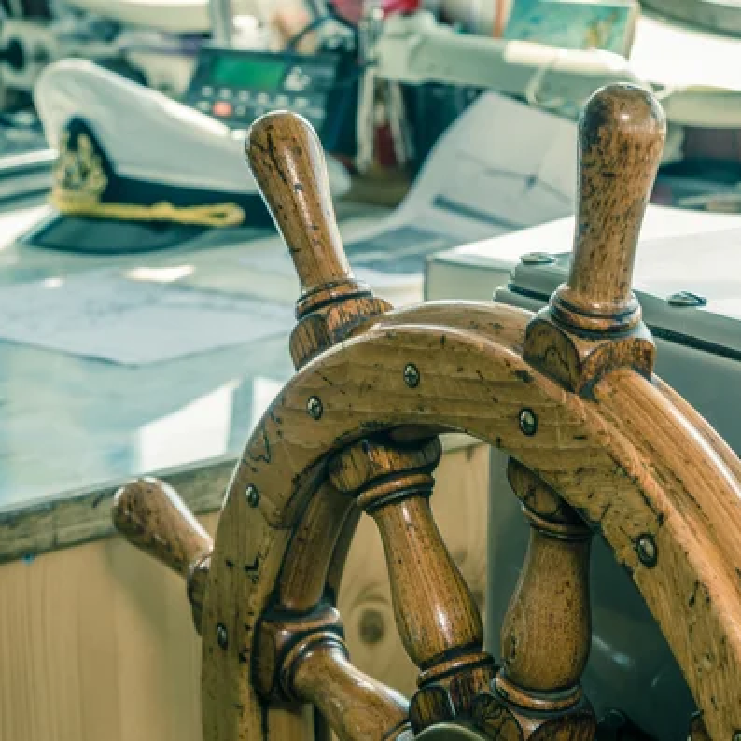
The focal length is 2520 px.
Comparing how far the wheel spoke seen at 419,572 and the captain's white hat are from the camera, the farther is the captain's white hat.
Comparing the hat black visor with the turned wood handle seen at 611,206, the object at greater depth is the hat black visor.
Relative to the camera, the green digital display sits at a depth of 8.0 ft.
